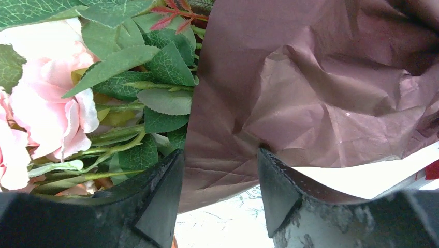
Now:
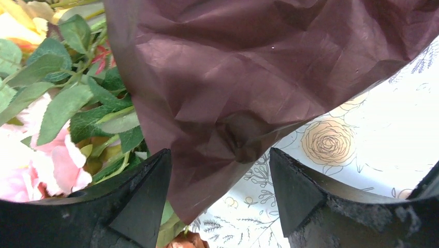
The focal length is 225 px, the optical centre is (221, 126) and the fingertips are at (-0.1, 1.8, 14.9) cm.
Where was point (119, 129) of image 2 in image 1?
[165, 110]
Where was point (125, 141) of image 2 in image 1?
[152, 120]
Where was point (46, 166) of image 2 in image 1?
[48, 122]
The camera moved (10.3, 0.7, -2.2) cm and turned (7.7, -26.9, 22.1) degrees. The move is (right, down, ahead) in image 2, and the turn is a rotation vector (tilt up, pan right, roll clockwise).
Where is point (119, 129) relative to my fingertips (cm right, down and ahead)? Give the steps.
Same point in image 1: (165, 110)
Lens distortion: small
Corrected for the turn = (165, 110) rotated by (-7.7, 26.9, -22.1) degrees = (274, 142)
Shift in x = 274 - 119 = 155 px
Pixels from centre = 274 - 221 = 53 px
Depth = (focal length * move right - pixels from centre * move ahead) / shift = (225 * 10.3 - 53 * (-2.2)) / 155 = (2317.5 - (-116.6)) / 155 = 2434.1 / 155 = 15.7 cm
Right of the camera = (x - centre x) * depth / focal length = (119 - 221) * 15.7 / 225 = -7.1 cm
Down from the camera = (y - centre y) * depth / focal length = (129 - 126) * 15.7 / 225 = 0.2 cm
From the fingertips = (right, down, depth) - fingertips = (-7.1, 0.2, 15.7) - (-0.1, 1.8, 14.9) = (-7.0, -1.6, 0.8) cm
Between the fingers? no
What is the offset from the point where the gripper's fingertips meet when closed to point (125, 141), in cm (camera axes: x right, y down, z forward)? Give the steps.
Same point in image 1: (152, 120)
Lens distortion: small
Corrected for the turn = (152, 120) rotated by (-7.7, 26.9, -22.1) degrees = (266, 156)
Shift in x = 266 - 125 = 141 px
Pixels from centre = 266 - 221 = 45 px
Depth = (focal length * move right - pixels from centre * move ahead) / shift = (225 * 10.3 - 45 * (-2.2)) / 141 = (2317.5 - (-99)) / 141 = 2416.5 / 141 = 17.1 cm
Right of the camera = (x - centre x) * depth / focal length = (125 - 221) * 17.1 / 225 = -7.3 cm
Down from the camera = (y - centre y) * depth / focal length = (141 - 126) * 17.1 / 225 = 1.1 cm
From the fingertips = (right, down, depth) - fingertips = (-7.3, 1.1, 17.1) - (-0.1, 1.8, 14.9) = (-7.2, -0.7, 2.2) cm
Between the fingers? no
